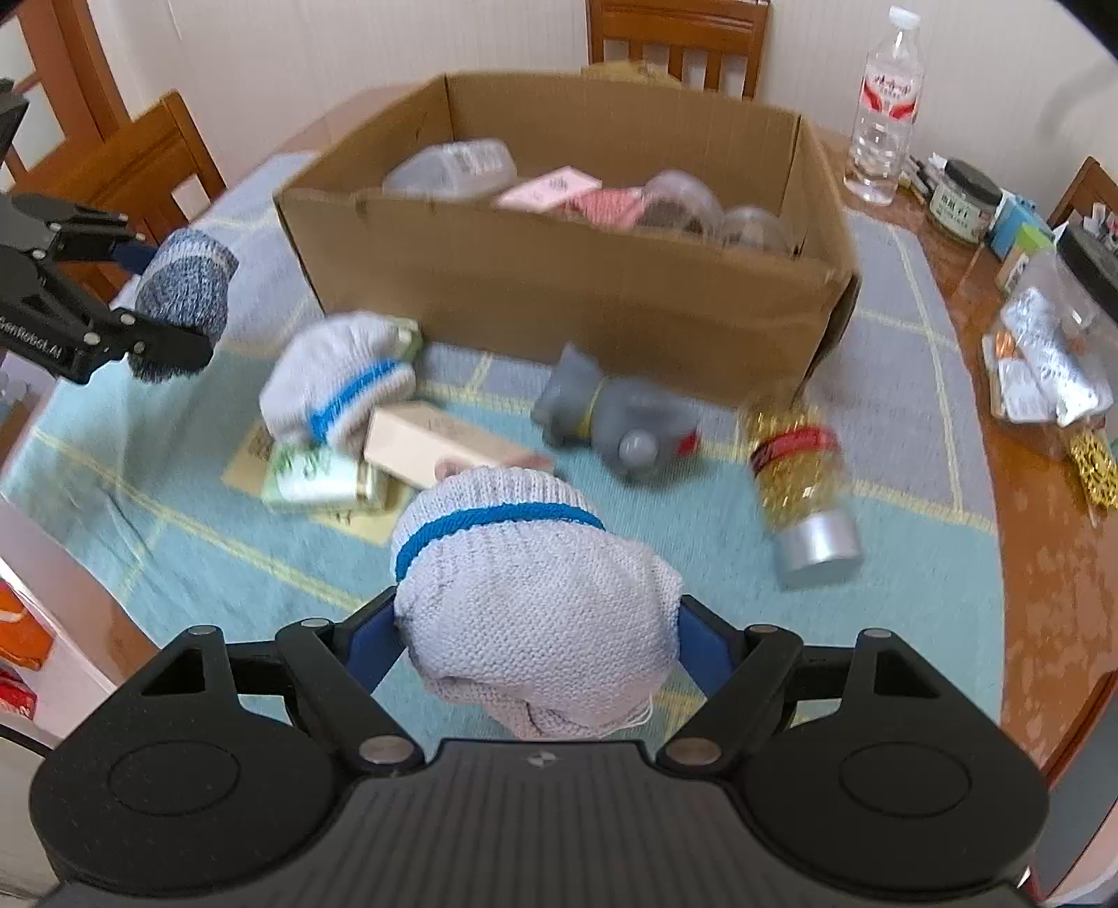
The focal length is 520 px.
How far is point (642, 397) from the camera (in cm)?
20.5
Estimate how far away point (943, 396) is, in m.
0.26
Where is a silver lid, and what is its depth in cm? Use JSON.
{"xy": [817, 550], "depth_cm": 18.4}
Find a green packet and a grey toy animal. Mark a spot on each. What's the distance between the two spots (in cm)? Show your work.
Green packet: pixel (305, 477), depth ~ 22.9 cm
Grey toy animal: pixel (638, 427), depth ~ 20.8 cm
Offset across the image ~ 15.3 cm
Depth offset = 22.9 - 20.8 = 2.1 cm
Straight-line distance = sqrt(offset across the image**2 + depth offset**2) = sqrt(15.3**2 + 2.1**2) = 15.4 cm
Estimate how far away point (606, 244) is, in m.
0.19
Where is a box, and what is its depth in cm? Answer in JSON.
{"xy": [724, 326], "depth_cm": 20.8}
